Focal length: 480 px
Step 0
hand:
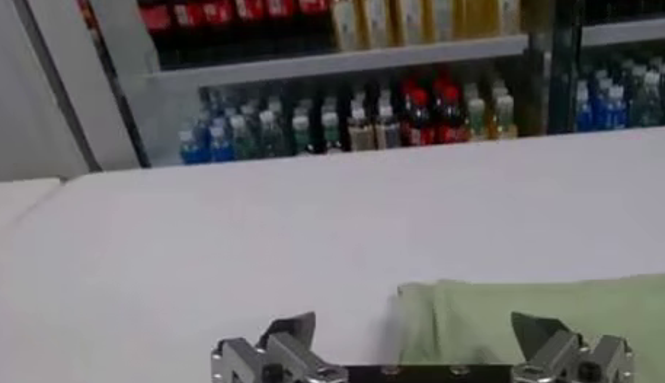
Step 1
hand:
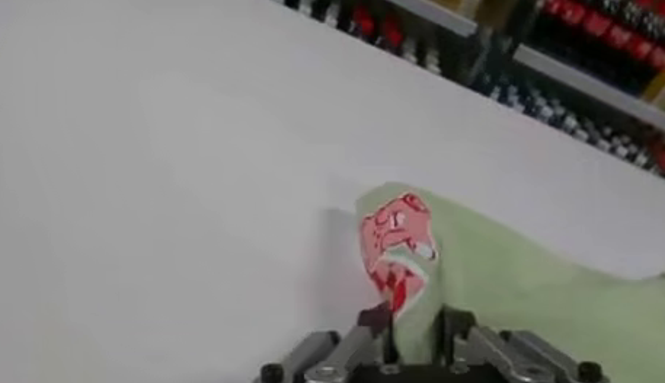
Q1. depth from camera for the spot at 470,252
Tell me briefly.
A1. Maybe 323 mm.

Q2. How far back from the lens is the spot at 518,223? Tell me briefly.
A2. Roughly 367 mm.

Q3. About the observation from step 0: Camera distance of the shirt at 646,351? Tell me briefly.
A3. It's roughly 227 mm from the lens.

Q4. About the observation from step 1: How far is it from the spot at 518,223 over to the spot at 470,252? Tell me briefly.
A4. That's roughly 71 mm.

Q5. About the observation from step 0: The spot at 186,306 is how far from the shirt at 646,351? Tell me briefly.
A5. About 270 mm.

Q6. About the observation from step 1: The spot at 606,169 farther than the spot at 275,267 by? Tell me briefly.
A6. 257 mm farther.

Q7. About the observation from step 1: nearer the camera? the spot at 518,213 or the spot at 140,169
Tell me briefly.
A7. I'd say the spot at 140,169.

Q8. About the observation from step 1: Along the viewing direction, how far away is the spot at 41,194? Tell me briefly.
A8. 243 mm, roughly.

